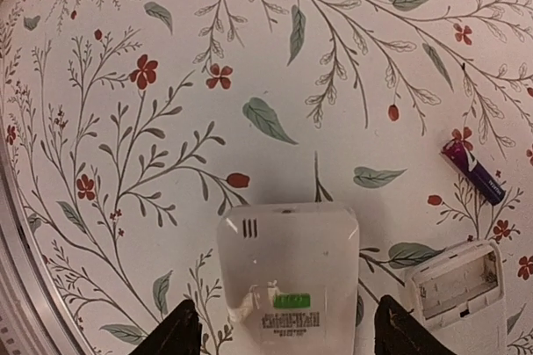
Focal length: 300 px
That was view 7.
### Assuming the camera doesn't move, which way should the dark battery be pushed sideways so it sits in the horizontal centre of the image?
left

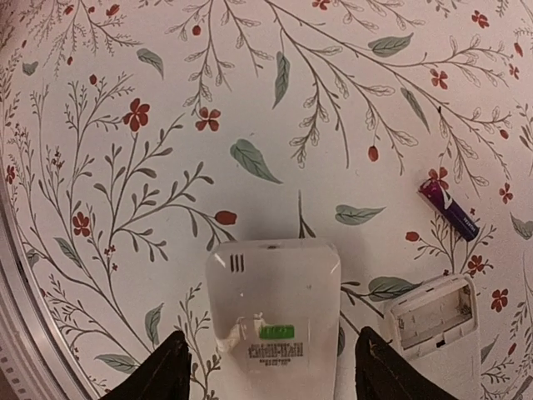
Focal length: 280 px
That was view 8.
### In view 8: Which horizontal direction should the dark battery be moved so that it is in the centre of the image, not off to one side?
left

